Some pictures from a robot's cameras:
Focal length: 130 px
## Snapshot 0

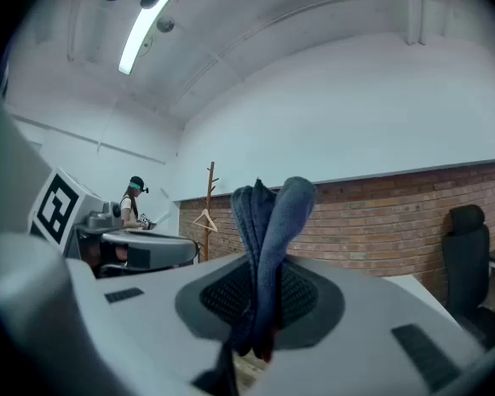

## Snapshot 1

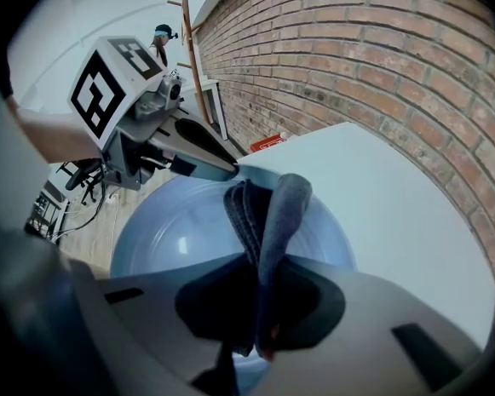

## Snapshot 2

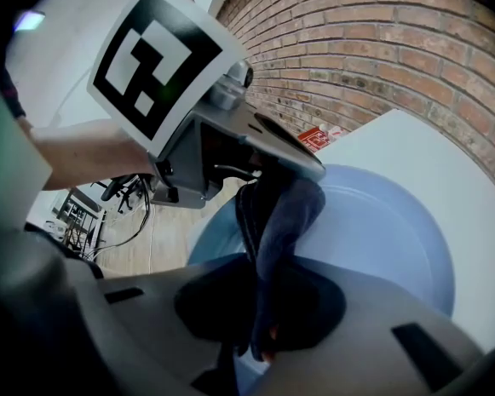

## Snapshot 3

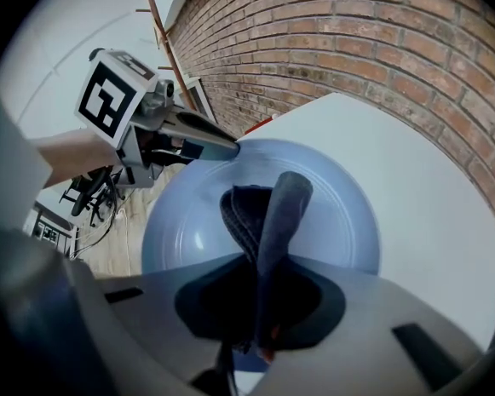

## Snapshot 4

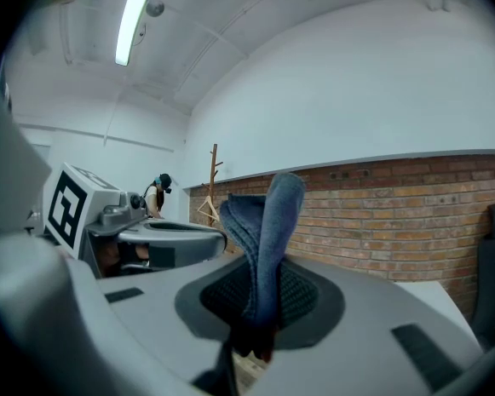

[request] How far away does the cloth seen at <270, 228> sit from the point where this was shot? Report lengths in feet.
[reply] 0.3 ft
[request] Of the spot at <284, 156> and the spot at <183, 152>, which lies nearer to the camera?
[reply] The spot at <284, 156>
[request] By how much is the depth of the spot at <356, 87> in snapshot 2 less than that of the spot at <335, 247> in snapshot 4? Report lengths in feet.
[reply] 1.3 ft
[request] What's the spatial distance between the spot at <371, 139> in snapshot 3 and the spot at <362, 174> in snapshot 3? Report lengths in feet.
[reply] 0.4 ft
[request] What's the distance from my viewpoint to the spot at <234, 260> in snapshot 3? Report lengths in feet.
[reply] 0.3 ft
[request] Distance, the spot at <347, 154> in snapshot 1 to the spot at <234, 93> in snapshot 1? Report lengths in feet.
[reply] 3.6 ft
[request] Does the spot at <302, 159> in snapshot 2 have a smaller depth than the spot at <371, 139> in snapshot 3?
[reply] Yep
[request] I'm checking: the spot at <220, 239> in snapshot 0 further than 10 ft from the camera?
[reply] Nope
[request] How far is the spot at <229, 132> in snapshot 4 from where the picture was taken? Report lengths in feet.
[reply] 4.1 ft
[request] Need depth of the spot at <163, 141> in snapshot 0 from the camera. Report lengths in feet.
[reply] 7.5 ft
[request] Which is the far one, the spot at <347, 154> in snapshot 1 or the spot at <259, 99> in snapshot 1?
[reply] The spot at <259, 99> in snapshot 1
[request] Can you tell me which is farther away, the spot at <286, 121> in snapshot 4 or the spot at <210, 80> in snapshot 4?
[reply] The spot at <210, 80> in snapshot 4
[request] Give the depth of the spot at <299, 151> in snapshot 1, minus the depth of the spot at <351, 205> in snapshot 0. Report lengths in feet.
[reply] -1.6 ft
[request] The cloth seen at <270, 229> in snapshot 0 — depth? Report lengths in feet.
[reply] 0.3 ft
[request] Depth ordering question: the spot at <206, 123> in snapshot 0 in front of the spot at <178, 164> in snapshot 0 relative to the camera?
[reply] Yep
